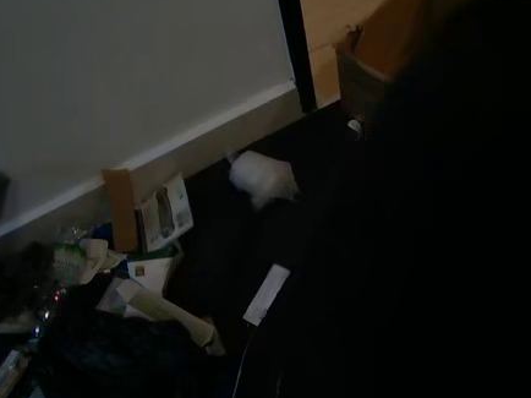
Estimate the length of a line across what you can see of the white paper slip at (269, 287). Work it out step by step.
True size: about 9.0 cm
Edges: (250, 322), (282, 267)
Size in pixels = sqrt((282 - 250)^2 + (322 - 267)^2) = 64 px
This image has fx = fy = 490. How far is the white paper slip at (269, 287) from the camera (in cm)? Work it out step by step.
Distance from the camera = focal length * true size / size in pixels = 490 * 9.0 / 64 = 68.9 cm
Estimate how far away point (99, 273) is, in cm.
74.8
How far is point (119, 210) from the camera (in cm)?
77.5
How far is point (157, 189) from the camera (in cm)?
83.8
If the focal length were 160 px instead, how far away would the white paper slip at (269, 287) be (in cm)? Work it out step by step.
Distance from the camera = focal length * true size / size in pixels = 160 * 9.0 / 64 = 22.5 cm
